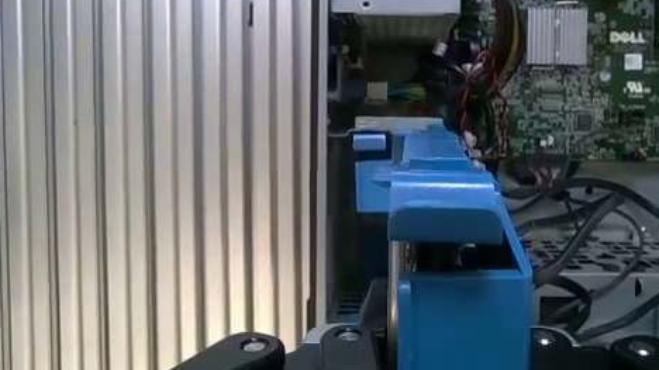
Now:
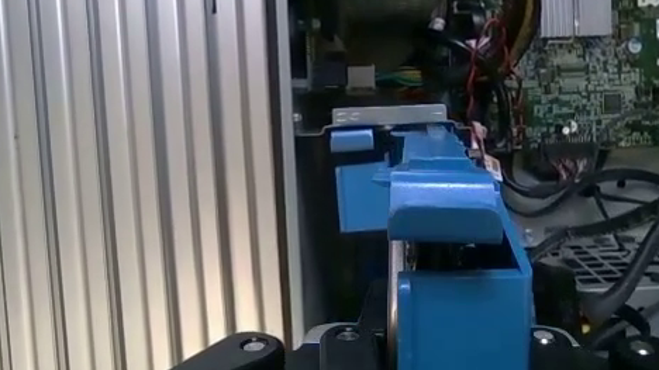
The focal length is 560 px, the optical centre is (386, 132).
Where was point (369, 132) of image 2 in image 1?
[383, 136]
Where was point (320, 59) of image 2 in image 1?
[346, 76]
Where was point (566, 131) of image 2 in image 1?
[544, 143]
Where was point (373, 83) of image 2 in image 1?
[386, 96]
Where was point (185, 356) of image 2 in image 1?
[209, 318]
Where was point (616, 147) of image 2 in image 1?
[585, 159]
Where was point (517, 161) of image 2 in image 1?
[501, 166]
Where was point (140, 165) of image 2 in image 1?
[180, 152]
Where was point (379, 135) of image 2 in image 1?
[390, 139]
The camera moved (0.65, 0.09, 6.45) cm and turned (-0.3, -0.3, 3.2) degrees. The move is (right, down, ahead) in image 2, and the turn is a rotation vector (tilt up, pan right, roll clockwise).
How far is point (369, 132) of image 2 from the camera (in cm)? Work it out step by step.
Match in image 1: (383, 136)
Lens distortion: small
Corrected for the turn = (383, 136) rotated by (0.3, 0.3, -3.2) degrees = (386, 133)
Shift in x = 386 - 369 = 17 px
Pixels from centre = 386 - 386 = 0 px
Depth = (focal length × move right - pixels from centre × move ahead) / shift = (560 × 0.65 - 0 × 6.45) / 17 = (364 - 0) / 17 = 364 / 17 = 21.4 cm
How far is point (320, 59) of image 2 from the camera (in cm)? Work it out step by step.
Match in image 1: (346, 76)
Lens distortion: small
Corrected for the turn = (346, 76) rotated by (0.3, 0.3, -3.2) degrees = (346, 75)
Shift in x = 346 - 320 = 26 px
Pixels from centre = 346 - 386 = -40 px
Depth = (focal length × move right - pixels from centre × move ahead) / shift = (560 × 0.65 - (-40) × 6.45) / 26 = (364 - (-258)) / 26 = 622 / 26 = 23.9 cm
